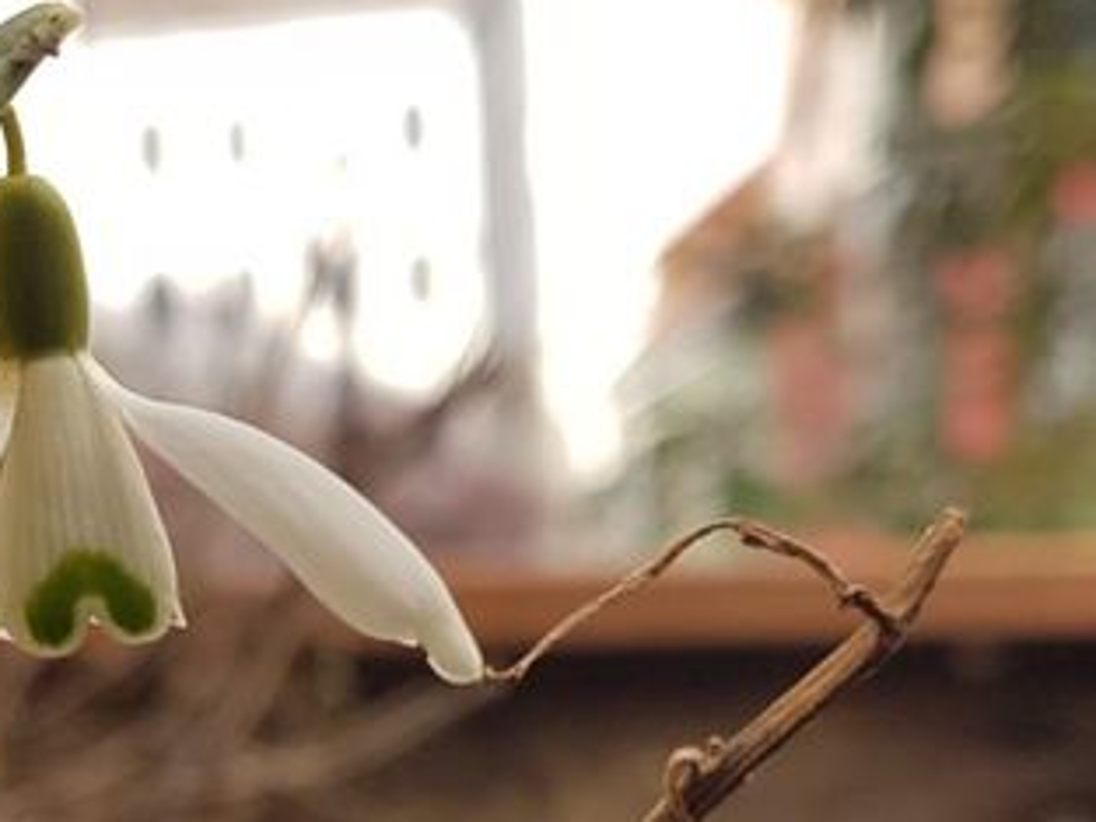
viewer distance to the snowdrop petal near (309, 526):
16 centimeters.
